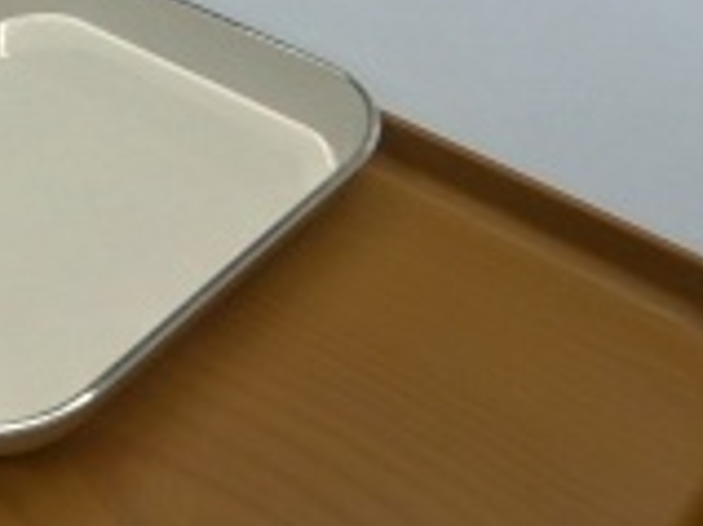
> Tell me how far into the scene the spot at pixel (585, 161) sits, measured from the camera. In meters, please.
0.280 m.
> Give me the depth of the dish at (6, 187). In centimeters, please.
25.4 cm.
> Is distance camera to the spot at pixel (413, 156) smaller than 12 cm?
No.
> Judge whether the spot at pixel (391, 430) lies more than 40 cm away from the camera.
No.
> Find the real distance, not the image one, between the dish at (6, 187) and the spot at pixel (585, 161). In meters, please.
0.158 m.
